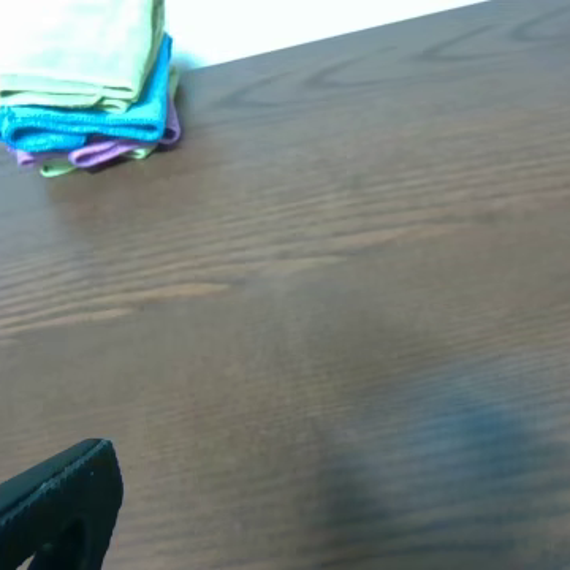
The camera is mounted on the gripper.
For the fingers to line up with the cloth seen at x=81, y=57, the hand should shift 20.3 centimeters left.
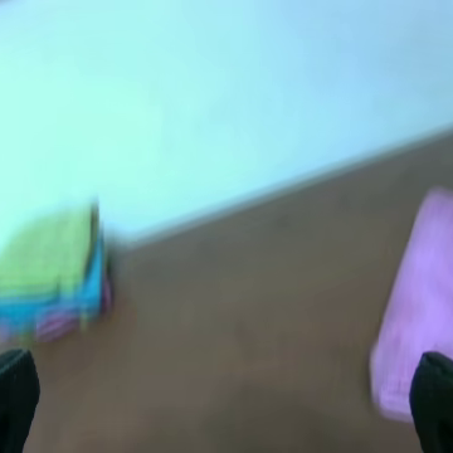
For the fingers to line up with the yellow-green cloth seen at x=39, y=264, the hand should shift 21.4 centimeters left.
